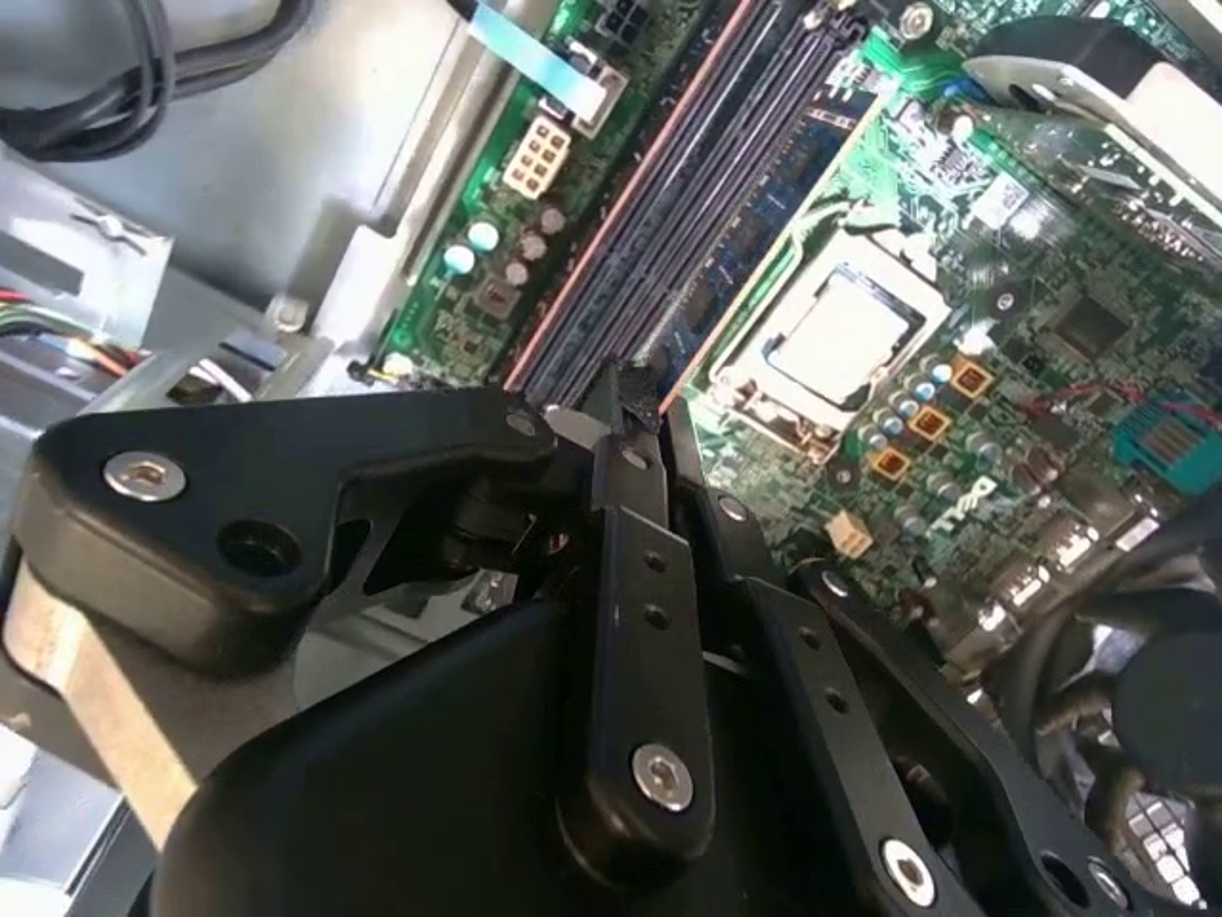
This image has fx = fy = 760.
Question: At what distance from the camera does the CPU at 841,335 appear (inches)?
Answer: The depth is 9.1 inches.

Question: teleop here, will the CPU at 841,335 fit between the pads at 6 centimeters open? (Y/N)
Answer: Y

